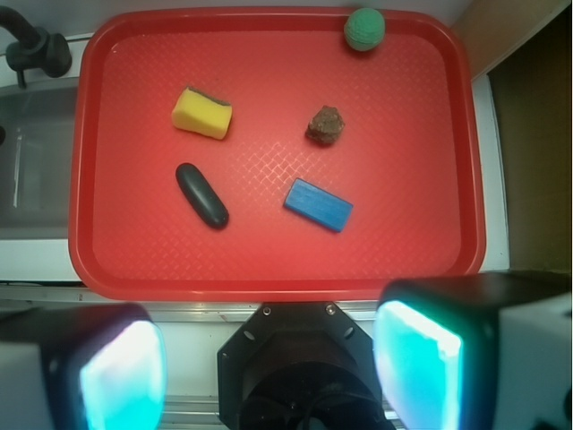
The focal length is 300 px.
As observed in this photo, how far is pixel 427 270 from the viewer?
0.276 metres

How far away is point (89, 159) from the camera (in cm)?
27.8

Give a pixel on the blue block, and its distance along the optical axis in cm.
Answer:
(318, 205), 27.0 cm

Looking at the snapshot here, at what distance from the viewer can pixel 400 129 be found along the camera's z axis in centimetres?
28.7

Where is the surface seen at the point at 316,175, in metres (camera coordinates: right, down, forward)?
(0.043, -0.042, 0.284)

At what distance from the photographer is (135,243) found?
11.00 inches

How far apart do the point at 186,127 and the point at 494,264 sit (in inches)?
12.96

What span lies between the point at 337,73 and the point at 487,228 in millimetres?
215

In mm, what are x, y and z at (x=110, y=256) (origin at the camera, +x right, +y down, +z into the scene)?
(-155, 36, 279)

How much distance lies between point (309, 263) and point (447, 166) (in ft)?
0.548

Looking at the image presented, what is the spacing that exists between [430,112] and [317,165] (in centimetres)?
12.8

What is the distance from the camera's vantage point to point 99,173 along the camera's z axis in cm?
28.3

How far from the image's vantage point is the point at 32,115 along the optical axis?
0.951 feet

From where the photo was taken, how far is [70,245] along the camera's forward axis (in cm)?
26.8

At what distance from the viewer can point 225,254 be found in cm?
27.9
